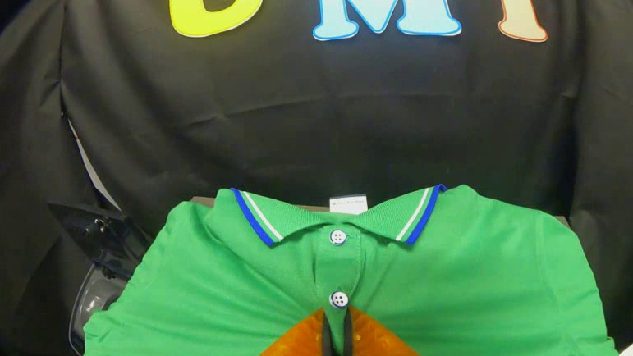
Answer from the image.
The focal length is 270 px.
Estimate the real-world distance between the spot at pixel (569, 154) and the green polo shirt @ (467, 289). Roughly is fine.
My estimate is 0.77 meters.

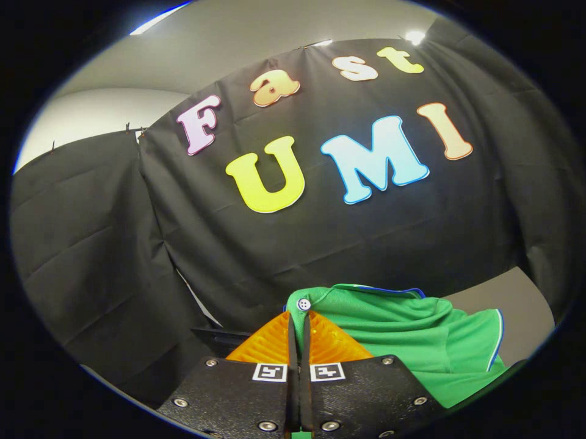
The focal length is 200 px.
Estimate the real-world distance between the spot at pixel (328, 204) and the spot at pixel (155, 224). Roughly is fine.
My estimate is 0.83 meters.

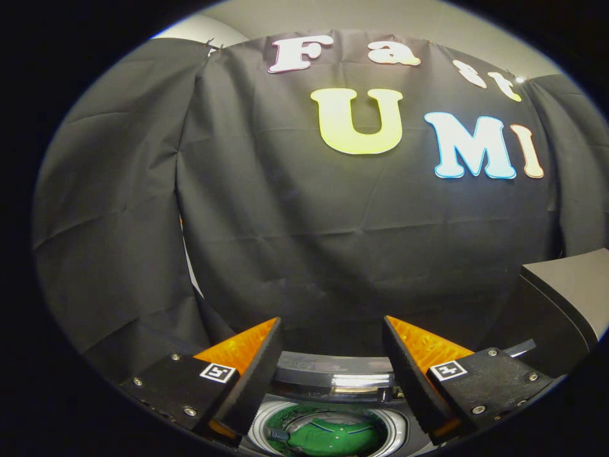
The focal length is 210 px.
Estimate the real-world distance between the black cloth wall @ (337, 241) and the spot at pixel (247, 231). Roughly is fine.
My estimate is 0.29 meters.

